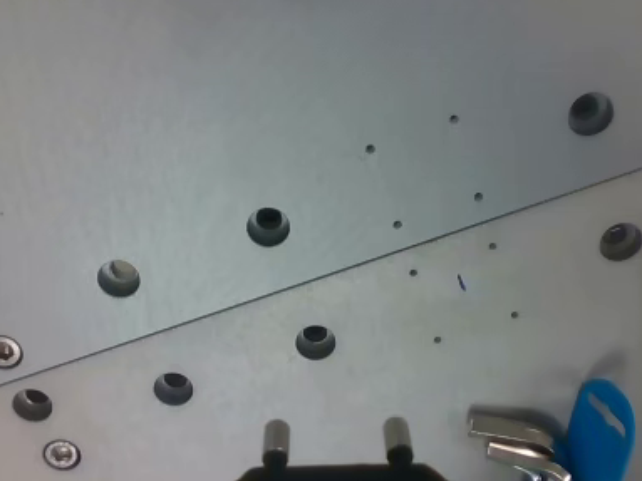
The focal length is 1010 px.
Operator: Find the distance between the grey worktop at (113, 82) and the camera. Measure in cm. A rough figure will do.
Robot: 41cm
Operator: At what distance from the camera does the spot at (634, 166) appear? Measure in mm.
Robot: 433mm
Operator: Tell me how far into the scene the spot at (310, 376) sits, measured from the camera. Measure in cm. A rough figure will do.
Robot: 47cm
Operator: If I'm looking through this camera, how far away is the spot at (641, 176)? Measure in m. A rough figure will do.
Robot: 0.44m
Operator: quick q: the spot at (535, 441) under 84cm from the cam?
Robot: yep
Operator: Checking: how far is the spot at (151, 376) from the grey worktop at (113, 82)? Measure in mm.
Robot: 137mm
